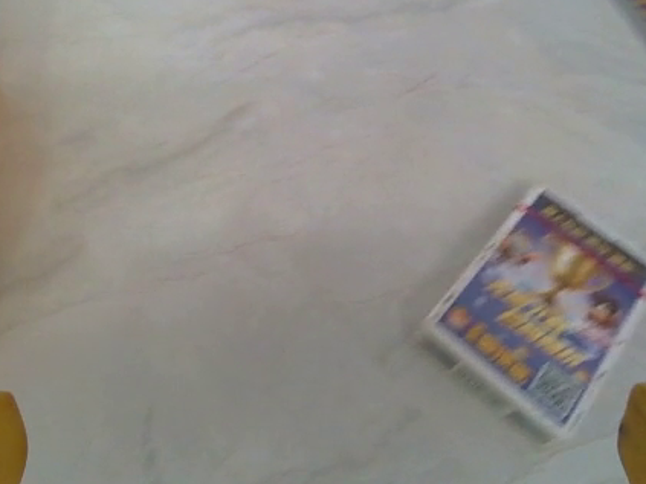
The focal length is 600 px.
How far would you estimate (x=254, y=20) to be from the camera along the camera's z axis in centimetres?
30.1

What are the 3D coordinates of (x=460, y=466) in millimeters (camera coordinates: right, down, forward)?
(46, 76, 209)

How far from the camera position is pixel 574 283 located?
0.755 ft

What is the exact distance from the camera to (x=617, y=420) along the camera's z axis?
22.7 cm

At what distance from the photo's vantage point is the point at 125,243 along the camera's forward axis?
0.752 ft

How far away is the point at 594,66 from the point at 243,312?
0.240 m

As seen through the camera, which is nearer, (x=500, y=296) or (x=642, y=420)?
(x=642, y=420)

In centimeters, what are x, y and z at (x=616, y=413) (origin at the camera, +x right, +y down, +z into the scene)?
(10.9, 6.3, 22.8)

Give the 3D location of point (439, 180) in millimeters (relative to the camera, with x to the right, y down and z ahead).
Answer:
(52, -28, 268)

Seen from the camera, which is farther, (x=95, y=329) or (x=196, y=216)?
(x=196, y=216)

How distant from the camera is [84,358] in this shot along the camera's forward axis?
206 millimetres

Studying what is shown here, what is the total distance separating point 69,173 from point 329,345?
0.125 metres

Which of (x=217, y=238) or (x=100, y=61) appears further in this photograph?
(x=100, y=61)

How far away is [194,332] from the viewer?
8.54 inches

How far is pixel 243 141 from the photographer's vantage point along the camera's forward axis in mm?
262

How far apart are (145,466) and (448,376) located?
4.26 inches

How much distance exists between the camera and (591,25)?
0.344 meters

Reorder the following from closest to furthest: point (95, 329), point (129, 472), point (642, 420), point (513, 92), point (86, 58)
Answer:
point (642, 420) → point (129, 472) → point (95, 329) → point (86, 58) → point (513, 92)

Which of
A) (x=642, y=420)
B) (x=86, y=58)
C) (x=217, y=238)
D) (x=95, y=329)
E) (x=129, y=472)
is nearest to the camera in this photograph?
(x=642, y=420)

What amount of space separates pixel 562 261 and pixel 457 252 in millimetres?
41

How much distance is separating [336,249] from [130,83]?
0.123 meters

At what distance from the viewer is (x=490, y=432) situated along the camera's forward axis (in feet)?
0.710

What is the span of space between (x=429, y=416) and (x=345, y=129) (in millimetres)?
130
